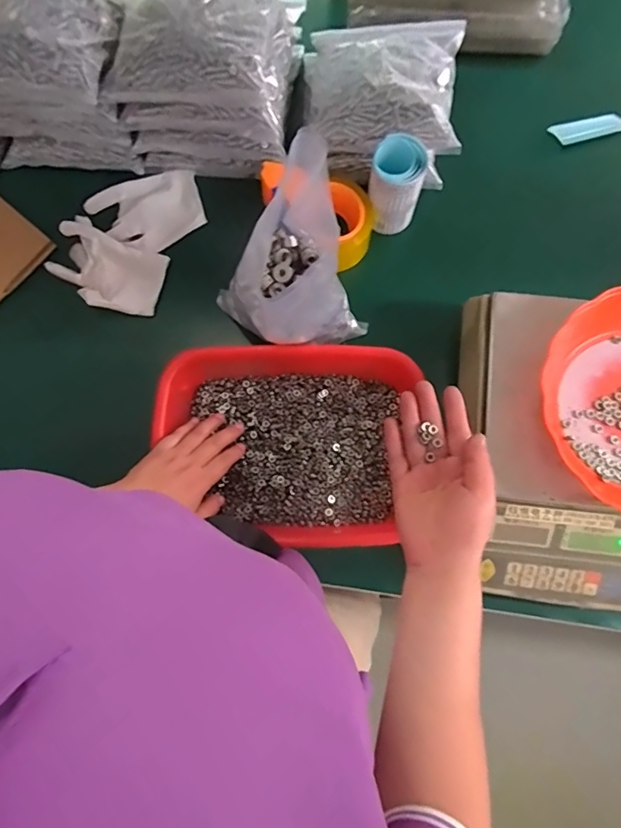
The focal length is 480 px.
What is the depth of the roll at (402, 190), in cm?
57.5
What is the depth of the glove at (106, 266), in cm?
60.7
